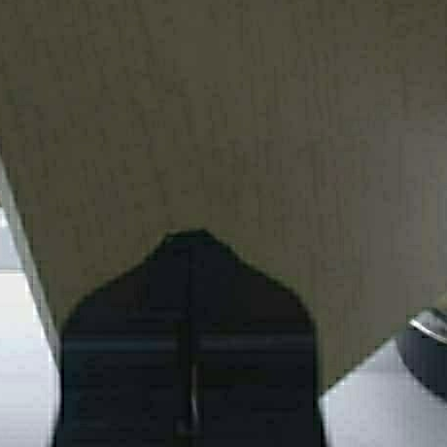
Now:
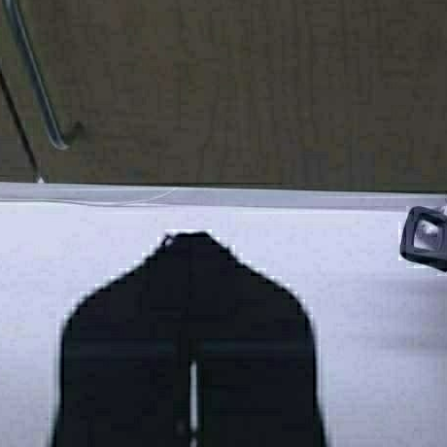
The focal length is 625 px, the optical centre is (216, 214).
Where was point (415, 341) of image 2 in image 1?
[375, 367]
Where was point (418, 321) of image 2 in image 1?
[378, 352]
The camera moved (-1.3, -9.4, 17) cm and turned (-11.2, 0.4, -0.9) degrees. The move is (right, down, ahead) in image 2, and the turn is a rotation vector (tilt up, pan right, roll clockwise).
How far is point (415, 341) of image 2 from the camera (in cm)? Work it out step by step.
Same point in image 1: (375, 367)
Lens distortion: small
Without the rotation = (375, 367) rotated by (11.2, -0.4, 0.9) degrees = (365, 244)
Parallax in y = 244 − 341 = -97 px
Pixels from centre = 244 − 214 = 30 px
Depth = (focal length × move down − pixels from centre × move ahead) / parallax = (625 × (-9.4) − 30 × 17) / (-97) = (-5875 − 510) / (-97) = -6385 / (-97) = 65.8 cm
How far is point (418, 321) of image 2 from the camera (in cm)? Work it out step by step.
Same point in image 1: (378, 352)
Lens distortion: small
Without the rotation = (378, 352) rotated by (11.2, -0.4, 0.9) degrees = (368, 230)
Parallax in y = 230 − 321 = -91 px
Pixels from centre = 230 − 214 = 16 px
Depth = (focal length × move down − pixels from centre × move ahead) / parallax = (625 × (-9.4) − 16 × 17) / (-91) = (-5875 − 272) / (-91) = -6147 / (-91) = 67.5 cm
